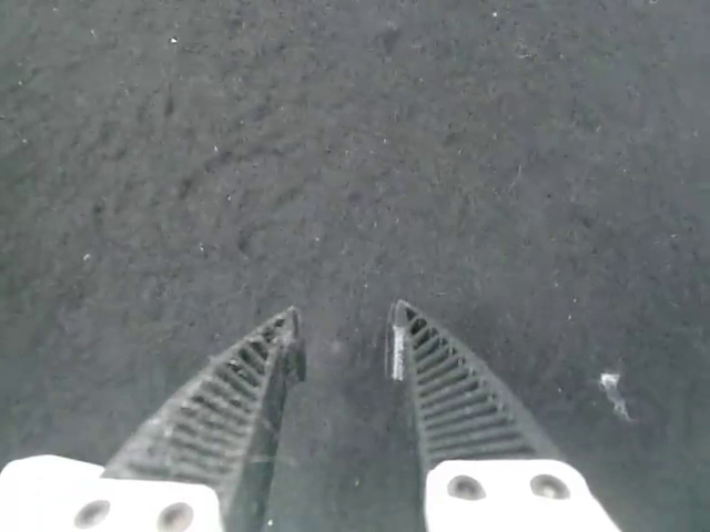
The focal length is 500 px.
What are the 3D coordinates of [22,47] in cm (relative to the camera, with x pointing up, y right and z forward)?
(7.7, -11.8, 18.2)

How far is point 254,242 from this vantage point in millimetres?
168

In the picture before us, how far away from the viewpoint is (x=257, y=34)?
0.189m

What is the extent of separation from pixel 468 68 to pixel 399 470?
0.474 feet

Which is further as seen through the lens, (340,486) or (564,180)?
(564,180)

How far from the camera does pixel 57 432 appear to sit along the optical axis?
149 mm

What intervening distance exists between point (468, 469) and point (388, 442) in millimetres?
78

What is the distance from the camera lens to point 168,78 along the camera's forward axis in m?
0.182

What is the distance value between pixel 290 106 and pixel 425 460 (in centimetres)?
13.5

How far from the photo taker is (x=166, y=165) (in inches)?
6.83

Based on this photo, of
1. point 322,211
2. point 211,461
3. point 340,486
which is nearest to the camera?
point 211,461

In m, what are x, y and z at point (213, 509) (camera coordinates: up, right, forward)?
(-0.036, -0.020, 0.073)

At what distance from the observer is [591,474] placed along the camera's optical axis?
0.509 feet

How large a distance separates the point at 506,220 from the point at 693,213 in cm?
6.9

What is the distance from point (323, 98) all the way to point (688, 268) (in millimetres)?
142

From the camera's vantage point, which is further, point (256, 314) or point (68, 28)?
point (68, 28)

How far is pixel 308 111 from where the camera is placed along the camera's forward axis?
18.2 cm

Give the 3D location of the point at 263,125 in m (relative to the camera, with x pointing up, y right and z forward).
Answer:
(0.048, -0.030, 0.180)

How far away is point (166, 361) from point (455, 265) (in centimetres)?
9.8

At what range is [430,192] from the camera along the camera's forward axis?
177 mm

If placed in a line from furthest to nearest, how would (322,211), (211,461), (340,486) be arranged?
(322,211), (340,486), (211,461)

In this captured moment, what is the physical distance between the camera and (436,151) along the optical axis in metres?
0.181
